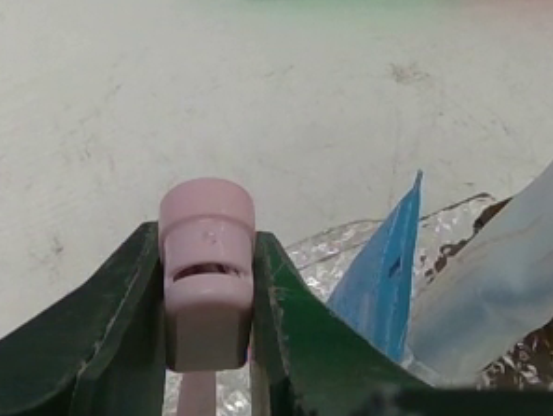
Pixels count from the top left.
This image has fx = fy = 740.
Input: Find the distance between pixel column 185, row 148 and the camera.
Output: 34.8 centimeters
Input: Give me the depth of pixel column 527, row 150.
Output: 36.6 centimeters
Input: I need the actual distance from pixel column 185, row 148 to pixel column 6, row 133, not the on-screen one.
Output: 8.6 centimeters
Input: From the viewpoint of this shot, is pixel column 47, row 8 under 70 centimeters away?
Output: yes
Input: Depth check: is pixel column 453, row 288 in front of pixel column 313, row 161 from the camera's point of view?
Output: yes
